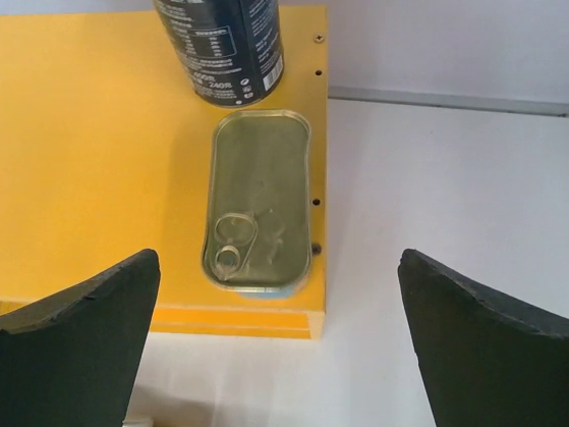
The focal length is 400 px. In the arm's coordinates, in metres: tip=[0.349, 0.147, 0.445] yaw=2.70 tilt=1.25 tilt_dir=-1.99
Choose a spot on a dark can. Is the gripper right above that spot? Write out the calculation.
Dark can: at (220, 14)
Where the gripper would land: (285, 278)
Offset right in the image ≈ -0.032 m
Offset up in the image ≈ 0.134 m
Image right, in the arm's axes = (cos(yaw), sin(yaw)) = (cos(2.70), sin(2.70)) = (-0.904, 0.427)
Image up, in the arm's axes = (-sin(yaw), cos(yaw)) = (-0.427, -0.904)
Move = offset right * image right + offset up * image up = -0.032 * (-0.904, 0.427) + 0.134 * (-0.427, -0.904) = (-0.028, -0.135) m
New position = tip + move = (0.349, 0.147) + (-0.028, -0.135) = (0.321, 0.012) m
Distance to move = sqrt((-0.028)^2 + (-0.135)^2) = 0.138 m
Lined up (within 0.02 m)? 0.138 >= 0.02, so no
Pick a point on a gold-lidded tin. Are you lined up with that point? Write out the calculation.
Gold-lidded tin: at (258, 244)
Where the gripper would land: (285, 278)
Offset right in the image ≈ -0.014 m
Offset up in the image ≈ 0.018 m
Image right, in the arm's axes = (cos(yaw), sin(yaw)) = (cos(2.70), sin(2.70)) = (-0.904, 0.427)
Image up, in the arm's axes = (-sin(yaw), cos(yaw)) = (-0.427, -0.904)
Move = offset right * image right + offset up * image up = -0.014 * (-0.904, 0.427) + 0.018 * (-0.427, -0.904) = (0.005, -0.022) m
New position = tip + move = (0.349, 0.147) + (0.005, -0.022) = (0.354, 0.125) m
Distance to move = sqrt(0.005^2 + (-0.022)^2) = 0.023 m
Lined up (within 0.02 m)? 0.023 >= 0.02, so no
